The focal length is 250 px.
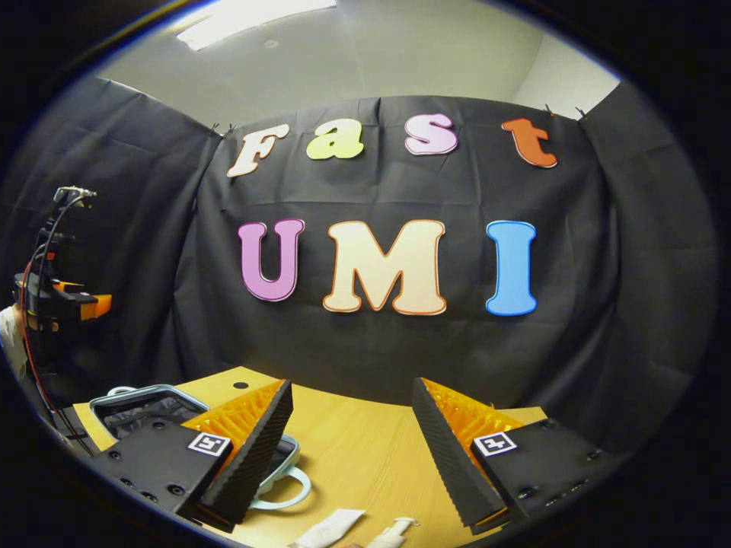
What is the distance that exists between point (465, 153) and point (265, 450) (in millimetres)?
951

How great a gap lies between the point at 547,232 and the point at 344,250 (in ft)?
2.153

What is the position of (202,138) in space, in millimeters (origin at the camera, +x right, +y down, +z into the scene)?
(-921, -906, 948)

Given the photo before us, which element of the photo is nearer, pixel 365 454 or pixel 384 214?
pixel 365 454

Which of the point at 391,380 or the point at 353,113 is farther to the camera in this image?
the point at 353,113

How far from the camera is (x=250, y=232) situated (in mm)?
845

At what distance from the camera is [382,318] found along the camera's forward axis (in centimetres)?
71.5

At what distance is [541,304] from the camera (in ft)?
1.910

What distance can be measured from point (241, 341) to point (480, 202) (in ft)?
3.377

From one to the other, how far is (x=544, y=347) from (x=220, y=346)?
121.9cm

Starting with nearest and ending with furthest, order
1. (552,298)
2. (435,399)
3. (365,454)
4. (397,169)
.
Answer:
(435,399) → (365,454) → (552,298) → (397,169)

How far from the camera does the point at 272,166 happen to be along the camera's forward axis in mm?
899

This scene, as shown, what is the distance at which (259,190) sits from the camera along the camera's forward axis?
0.887 meters

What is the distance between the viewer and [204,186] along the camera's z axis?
0.975 m

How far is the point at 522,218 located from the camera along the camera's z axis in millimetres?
628

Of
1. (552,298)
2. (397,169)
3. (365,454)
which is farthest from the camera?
(397,169)

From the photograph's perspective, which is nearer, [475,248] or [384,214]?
[475,248]

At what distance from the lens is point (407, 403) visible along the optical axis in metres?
0.665

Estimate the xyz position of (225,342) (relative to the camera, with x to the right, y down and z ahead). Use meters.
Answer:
(-0.589, 0.322, 0.864)

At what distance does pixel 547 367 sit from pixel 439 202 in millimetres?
691

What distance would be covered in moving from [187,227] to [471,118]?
1.386 meters

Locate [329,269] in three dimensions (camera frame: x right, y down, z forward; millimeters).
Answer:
(-115, -18, 767)

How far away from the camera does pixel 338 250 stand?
29.99 inches
